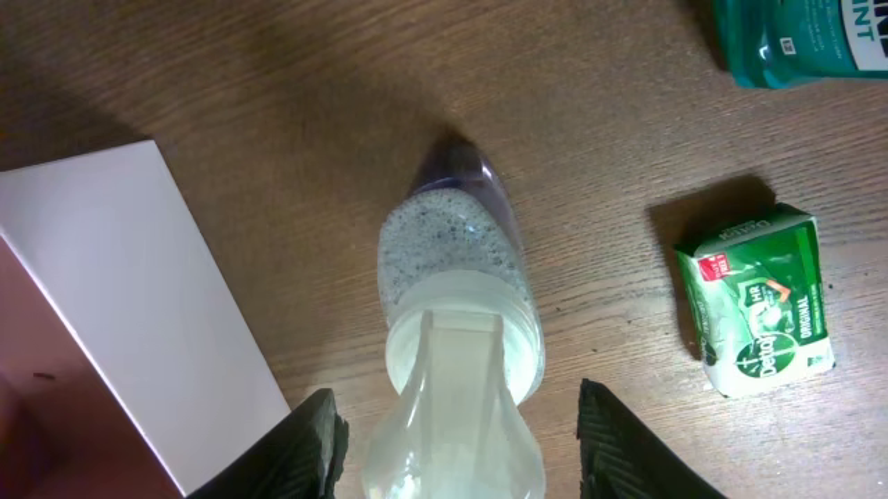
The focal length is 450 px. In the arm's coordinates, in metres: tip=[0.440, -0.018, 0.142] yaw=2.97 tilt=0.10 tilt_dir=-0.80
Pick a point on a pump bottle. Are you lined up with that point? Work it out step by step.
Pump bottle: at (451, 264)
Going straight down, the gripper lands at: (439, 413)
Gap right in the image: about -0.001 m
Gap up in the image: about 0.017 m
Image right, in the arm's axes = (cos(yaw), sin(yaw)) = (cos(2.97), sin(2.97)) = (-0.985, 0.171)
Image up, in the arm's axes = (-sin(yaw), cos(yaw)) = (-0.171, -0.985)
Move = gap right * image right + gap up * image up = -0.001 * (-0.985, 0.171) + 0.017 * (-0.171, -0.985) = (-0.002, -0.017) m
Goal = tip + move = (0.440, -0.018) + (-0.002, -0.017) = (0.438, -0.035) m
Distance to move = sqrt((-0.002)^2 + (-0.017)^2) = 0.017 m
Lined up (within 0.02 m)? 0.017 < 0.02, so yes
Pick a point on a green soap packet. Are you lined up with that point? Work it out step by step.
Green soap packet: at (756, 297)
Going straight down, the gripper lands at: (439, 413)
Gap right in the image: about 0.135 m
Gap up in the image: about -0.026 m (measured in the arm's xy plane; from this camera angle, the point appears above the landing spot)
Image right, in the arm's axes = (cos(yaw), sin(yaw)) = (cos(2.97), sin(2.97)) = (-0.985, 0.171)
Image up, in the arm's axes = (-sin(yaw), cos(yaw)) = (-0.171, -0.985)
Move = gap right * image right + gap up * image up = 0.135 * (-0.985, 0.171) + (-0.026) * (-0.171, -0.985) = (-0.129, 0.049) m
Goal = tip + move = (0.440, -0.018) + (-0.129, 0.049) = (0.311, 0.031) m
Distance to move = sqrt((-0.129)^2 + 0.049^2) = 0.138 m
Lined up (within 0.02 m)? 0.138 >= 0.02, so no
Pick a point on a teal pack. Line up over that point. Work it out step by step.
Teal pack: at (805, 35)
Going straight down, the gripper lands at: (439, 413)
Gap right in the image: about 0.110 m
Gap up in the image: about 0.080 m
Image right, in the arm's axes = (cos(yaw), sin(yaw)) = (cos(2.97), sin(2.97)) = (-0.985, 0.171)
Image up, in the arm's axes = (-sin(yaw), cos(yaw)) = (-0.171, -0.985)
Move = gap right * image right + gap up * image up = 0.110 * (-0.985, 0.171) + 0.080 * (-0.171, -0.985) = (-0.122, -0.060) m
Goal = tip + move = (0.440, -0.018) + (-0.122, -0.060) = (0.318, -0.078) m
Distance to move = sqrt((-0.122)^2 + (-0.060)^2) = 0.136 m
Lined up already (within 0.02 m)? 0.136 >= 0.02, so no
